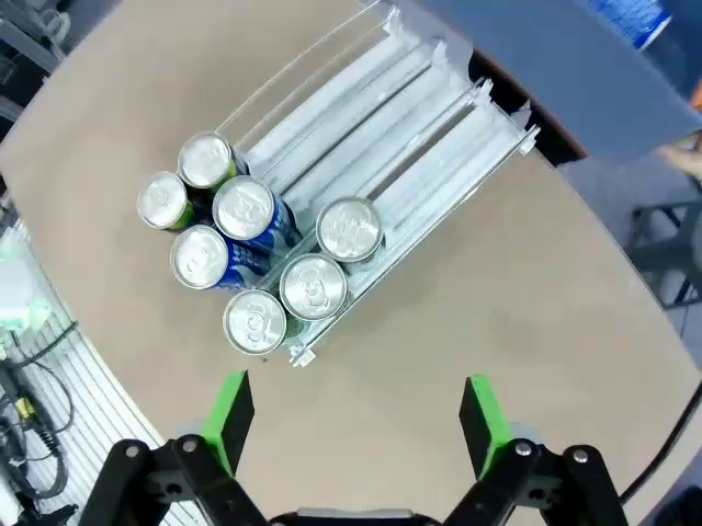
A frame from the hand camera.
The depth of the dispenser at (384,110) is 44.1 centimeters.
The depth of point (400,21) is 43.7 centimeters.
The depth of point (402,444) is 42.7 centimeters.
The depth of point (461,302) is 43.1 centimeters.
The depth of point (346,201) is 30.5 centimeters.
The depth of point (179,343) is 45.2 centimeters.
